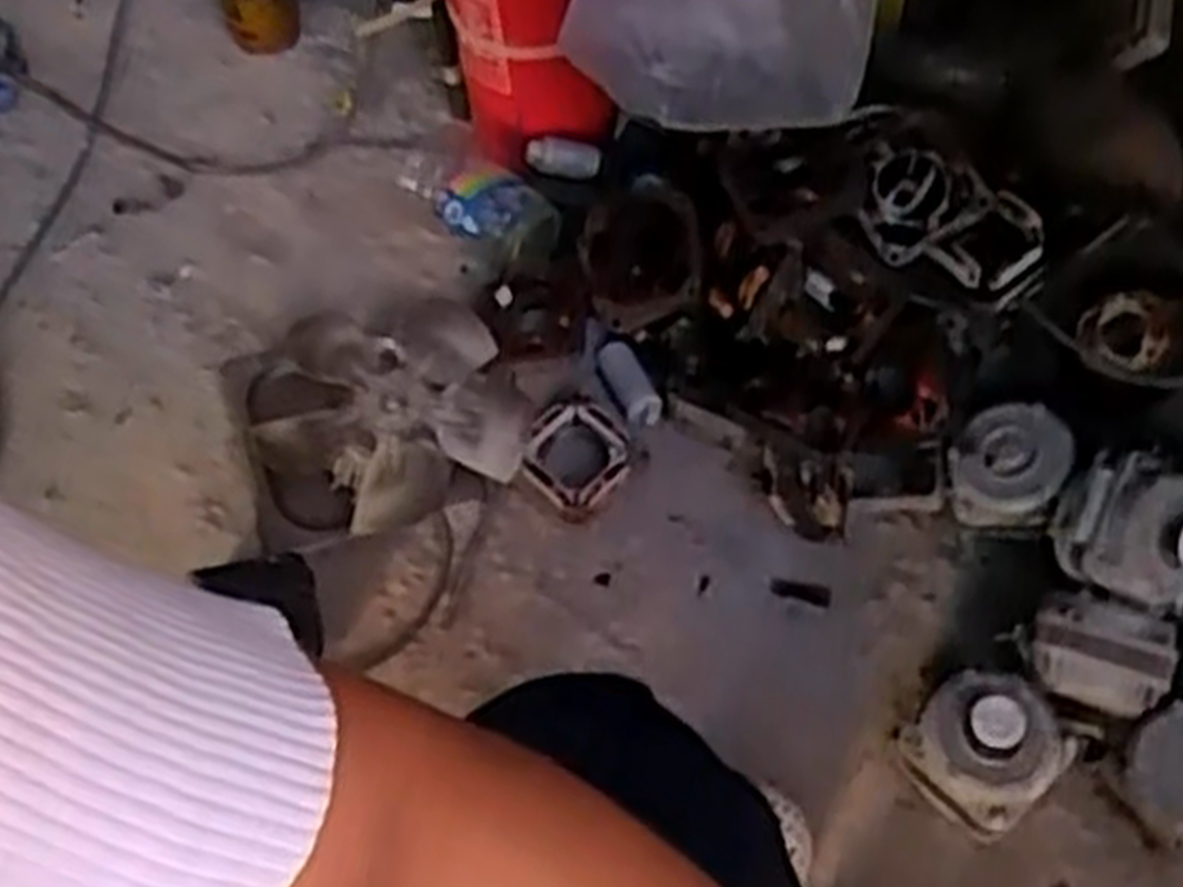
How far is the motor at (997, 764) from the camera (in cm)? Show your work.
Opposite edges: (932, 693), (1039, 801)
Real span ~ 9.3 cm
Span in the image = sqrt((1039 - 932)**2 + (801 - 693)**2) = 152 px
Focal length ~ 1430 px
Depth = focal length * real span / span in the image = 1430 * 9.3 / 152 = 87.5 cm
